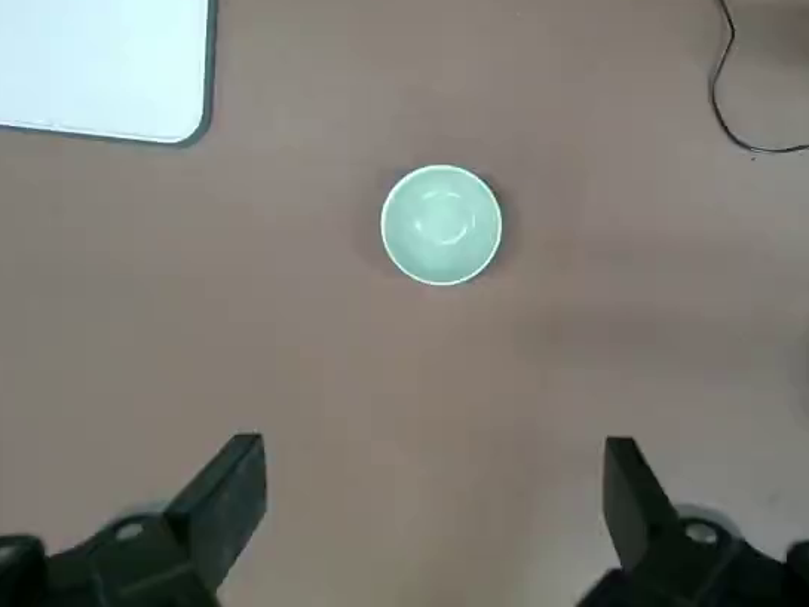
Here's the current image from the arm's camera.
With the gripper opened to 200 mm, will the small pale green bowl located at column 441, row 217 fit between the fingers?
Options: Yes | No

Yes

